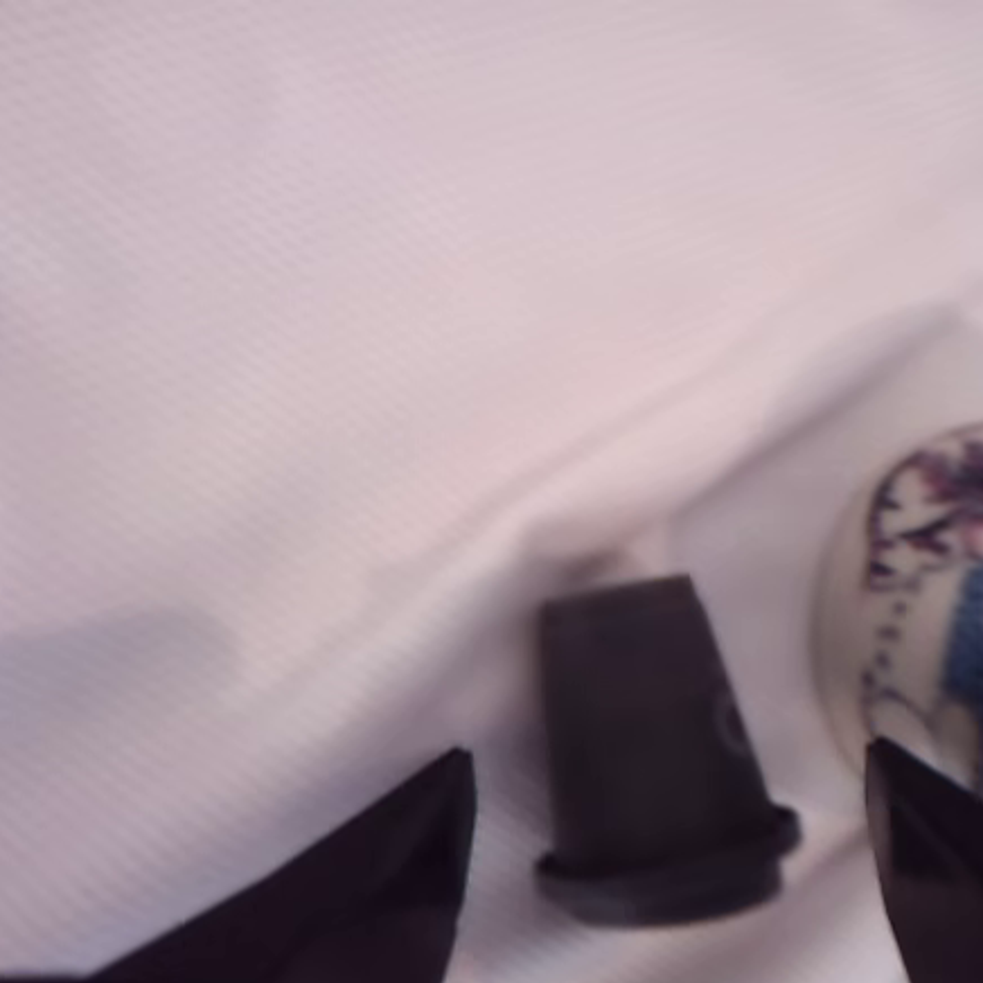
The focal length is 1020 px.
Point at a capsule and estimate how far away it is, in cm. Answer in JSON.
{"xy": [652, 756], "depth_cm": 13.4}
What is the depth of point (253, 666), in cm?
14.3
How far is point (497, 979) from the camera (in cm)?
15.8
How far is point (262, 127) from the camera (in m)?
0.140
